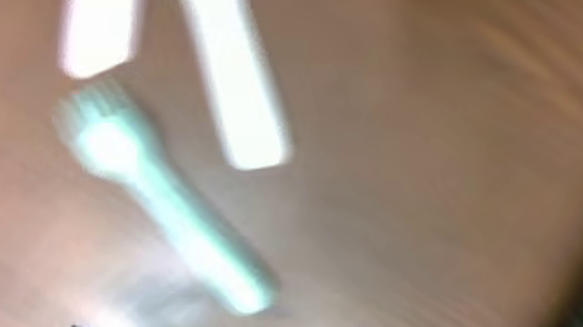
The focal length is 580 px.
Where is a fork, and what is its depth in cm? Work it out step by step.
Position in the image: (105, 130)
Opposite edges: (74, 93), (253, 312)
Size in pixels = √((253 - 74)² + (312 - 93)²) = 283 px
Actual size ≈ 15.7 cm
Distance = focal length × actual size / size in pixels = 580 × 15.7 / 283 = 32.2 cm
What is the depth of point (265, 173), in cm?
32.5
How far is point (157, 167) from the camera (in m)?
0.322
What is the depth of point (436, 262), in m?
0.336
